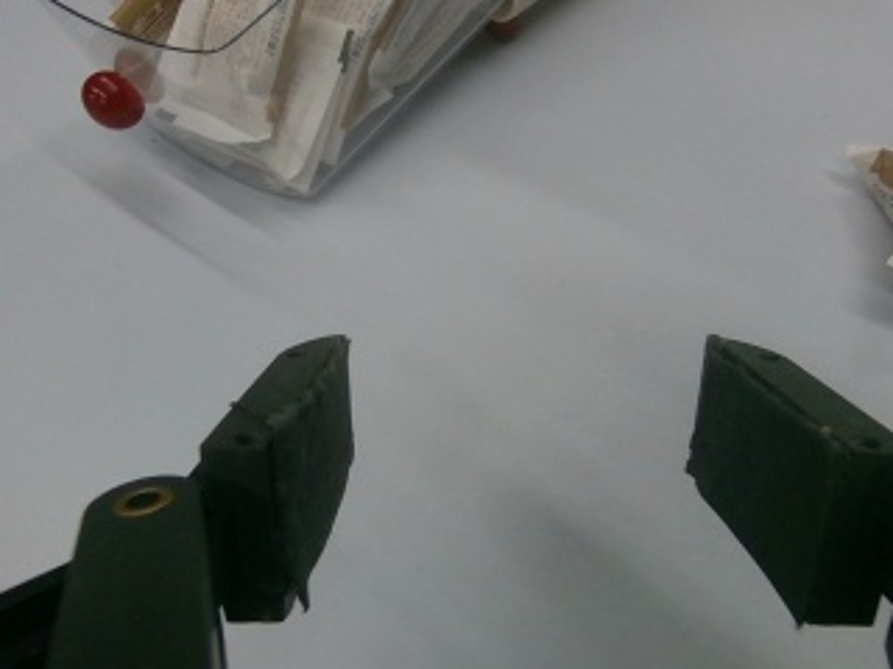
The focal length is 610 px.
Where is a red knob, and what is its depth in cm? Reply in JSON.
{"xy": [113, 101], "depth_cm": 18.3}
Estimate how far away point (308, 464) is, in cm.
7.8
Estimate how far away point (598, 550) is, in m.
0.14
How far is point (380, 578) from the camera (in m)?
0.14
